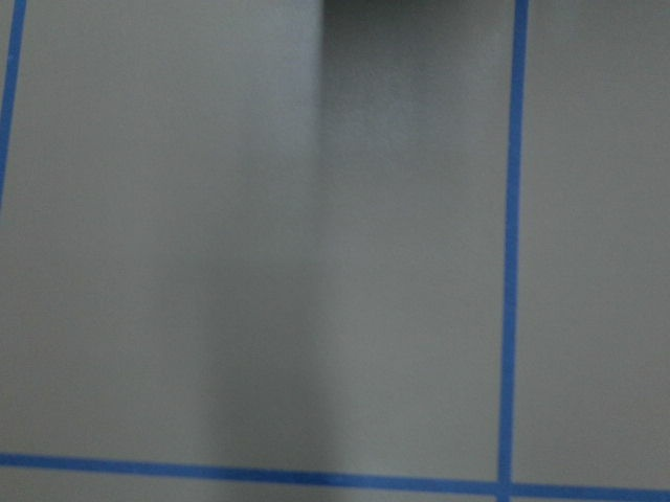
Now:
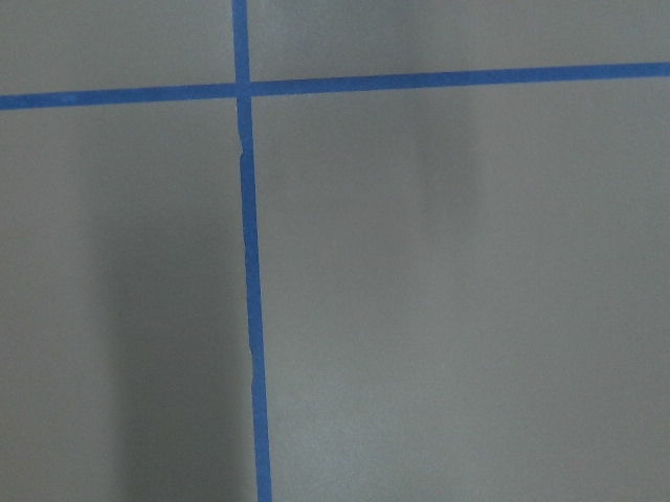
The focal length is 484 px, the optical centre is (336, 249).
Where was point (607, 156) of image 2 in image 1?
out of view
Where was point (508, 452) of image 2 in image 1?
out of view
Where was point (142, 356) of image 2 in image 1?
out of view
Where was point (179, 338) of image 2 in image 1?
out of view
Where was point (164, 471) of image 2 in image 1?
out of view
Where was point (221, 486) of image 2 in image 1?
out of view
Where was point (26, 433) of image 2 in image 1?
out of view
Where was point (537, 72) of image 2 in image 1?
out of view
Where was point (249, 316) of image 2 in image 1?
out of view
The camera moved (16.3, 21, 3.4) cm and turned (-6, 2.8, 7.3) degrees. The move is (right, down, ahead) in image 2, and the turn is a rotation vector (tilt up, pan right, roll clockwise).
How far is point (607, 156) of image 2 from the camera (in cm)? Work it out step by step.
Same point in image 1: out of view, so can't triangulate
Depth ~ 34.8 cm
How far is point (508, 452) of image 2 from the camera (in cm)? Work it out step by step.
Same point in image 1: out of view, so can't triangulate
Depth ~ 35.1 cm
